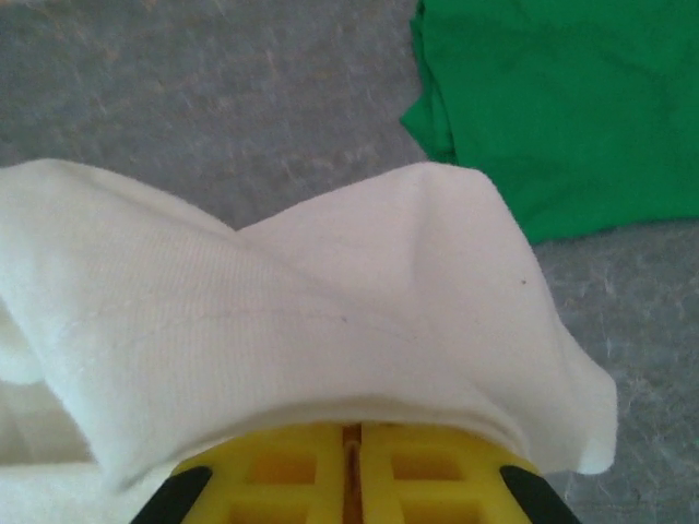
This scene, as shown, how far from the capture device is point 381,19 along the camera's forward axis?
1.255 feet

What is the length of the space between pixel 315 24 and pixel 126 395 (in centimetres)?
40.2

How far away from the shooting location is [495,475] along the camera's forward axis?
6.1 cm

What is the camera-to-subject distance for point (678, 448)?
0.268m

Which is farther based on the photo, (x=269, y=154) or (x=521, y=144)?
(x=269, y=154)

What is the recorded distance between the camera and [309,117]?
368 millimetres

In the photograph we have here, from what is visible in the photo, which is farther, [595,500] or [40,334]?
[595,500]

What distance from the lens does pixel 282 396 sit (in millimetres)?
69

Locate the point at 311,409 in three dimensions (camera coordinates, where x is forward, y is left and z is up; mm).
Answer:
(71, 7, -25)

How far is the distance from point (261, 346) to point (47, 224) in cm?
5.4

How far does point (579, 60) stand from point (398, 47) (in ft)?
0.482

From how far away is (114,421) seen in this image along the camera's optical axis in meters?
0.068

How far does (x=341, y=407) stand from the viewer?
7.3 centimetres

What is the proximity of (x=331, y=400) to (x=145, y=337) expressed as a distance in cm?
3.3

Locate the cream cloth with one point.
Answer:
(328, 317)

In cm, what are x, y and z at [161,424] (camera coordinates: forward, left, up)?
(6.7, 3.0, -2.6)

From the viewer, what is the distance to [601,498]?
26.8 cm

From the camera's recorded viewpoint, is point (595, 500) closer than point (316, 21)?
Yes
